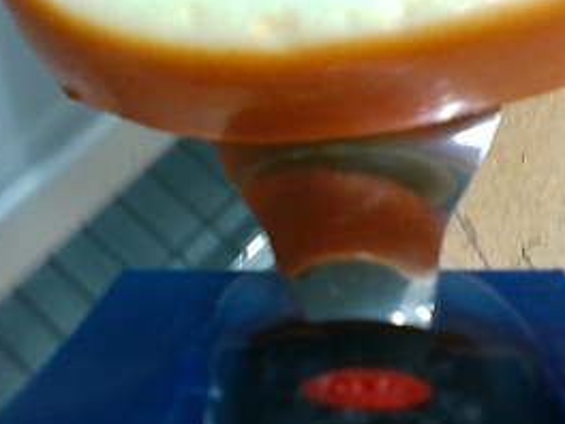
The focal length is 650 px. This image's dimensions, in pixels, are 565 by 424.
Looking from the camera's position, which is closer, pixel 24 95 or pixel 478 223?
pixel 24 95

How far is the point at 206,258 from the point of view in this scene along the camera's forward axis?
281 millimetres

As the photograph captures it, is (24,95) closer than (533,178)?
Yes

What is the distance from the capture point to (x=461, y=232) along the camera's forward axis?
0.402 m

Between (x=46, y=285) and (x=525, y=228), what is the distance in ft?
0.921

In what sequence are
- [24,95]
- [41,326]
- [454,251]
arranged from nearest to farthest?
1. [24,95]
2. [41,326]
3. [454,251]

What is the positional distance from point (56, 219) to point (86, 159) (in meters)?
0.017

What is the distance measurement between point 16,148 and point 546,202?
337mm

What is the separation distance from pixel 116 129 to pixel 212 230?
12.9cm

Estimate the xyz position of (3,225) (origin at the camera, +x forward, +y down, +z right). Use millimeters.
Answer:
(157, 3, -66)

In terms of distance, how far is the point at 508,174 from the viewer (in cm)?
41.2

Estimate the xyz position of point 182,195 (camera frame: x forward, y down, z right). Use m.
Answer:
(0.289, -0.007, -0.044)

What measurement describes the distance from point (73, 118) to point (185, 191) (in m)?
0.133

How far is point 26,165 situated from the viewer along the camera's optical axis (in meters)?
0.156

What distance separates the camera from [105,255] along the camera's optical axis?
271 millimetres

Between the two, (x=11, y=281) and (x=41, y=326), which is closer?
(x=11, y=281)

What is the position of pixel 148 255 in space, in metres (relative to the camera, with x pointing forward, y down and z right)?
(0.277, 0.019, -0.056)

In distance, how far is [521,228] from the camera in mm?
402

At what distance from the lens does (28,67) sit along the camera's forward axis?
16.0 cm

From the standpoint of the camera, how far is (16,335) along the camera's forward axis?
259 mm

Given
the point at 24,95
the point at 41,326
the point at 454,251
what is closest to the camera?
the point at 24,95

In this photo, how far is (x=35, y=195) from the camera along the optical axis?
0.521 feet

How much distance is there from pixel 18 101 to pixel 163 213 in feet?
0.427
